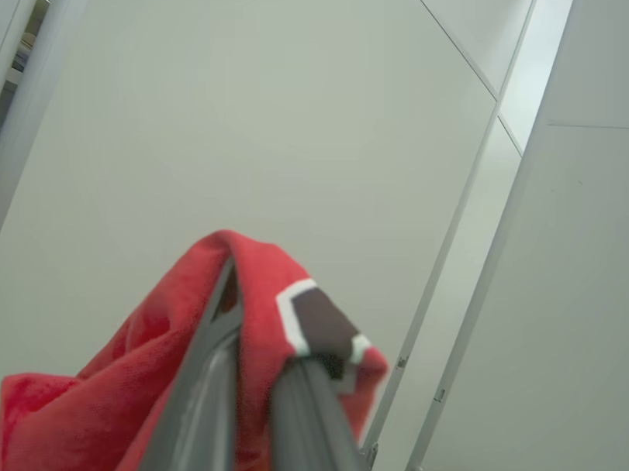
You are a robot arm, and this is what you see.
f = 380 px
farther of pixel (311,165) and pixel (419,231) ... pixel (419,231)
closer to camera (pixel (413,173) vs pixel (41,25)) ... pixel (41,25)
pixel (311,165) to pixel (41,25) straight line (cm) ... 45.3
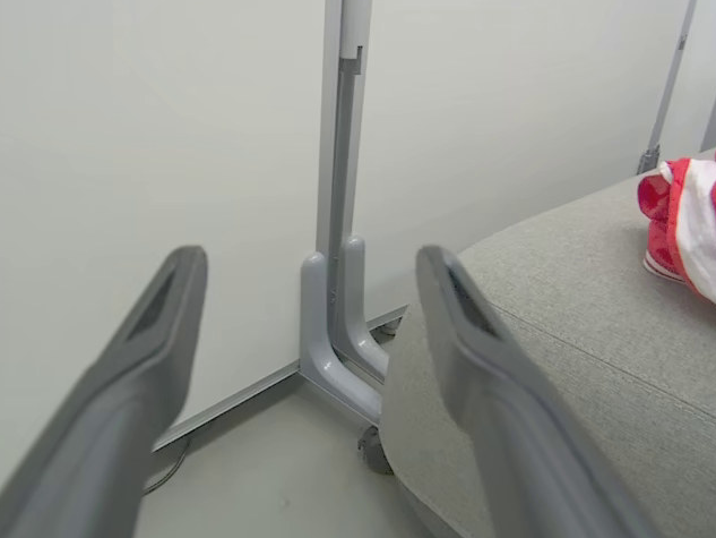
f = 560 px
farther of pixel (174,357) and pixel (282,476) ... pixel (282,476)
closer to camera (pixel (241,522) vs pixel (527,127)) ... pixel (241,522)
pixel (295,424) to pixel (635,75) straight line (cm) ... 106.5
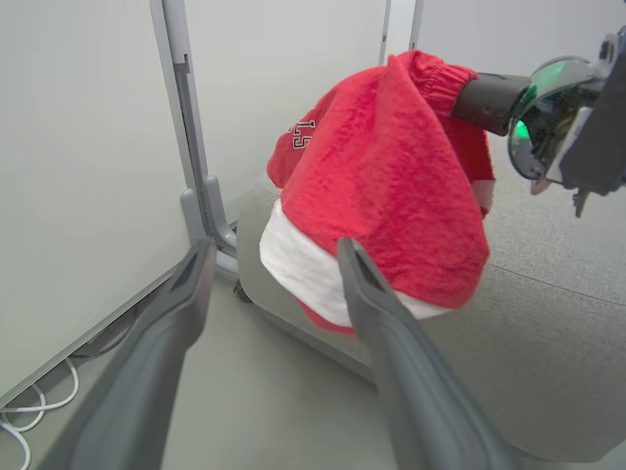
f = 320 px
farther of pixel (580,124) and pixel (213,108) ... pixel (213,108)
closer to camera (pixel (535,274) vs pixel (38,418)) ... pixel (535,274)
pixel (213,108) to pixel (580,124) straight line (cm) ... 67.8
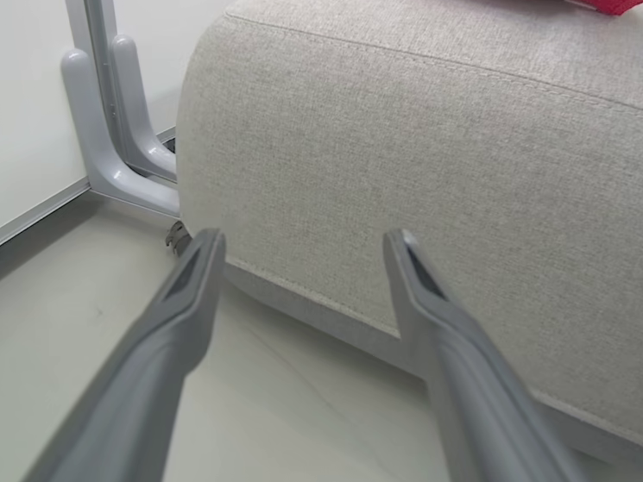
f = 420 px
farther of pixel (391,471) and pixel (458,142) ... pixel (391,471)
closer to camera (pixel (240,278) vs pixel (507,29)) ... pixel (507,29)
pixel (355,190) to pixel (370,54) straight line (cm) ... 9.2
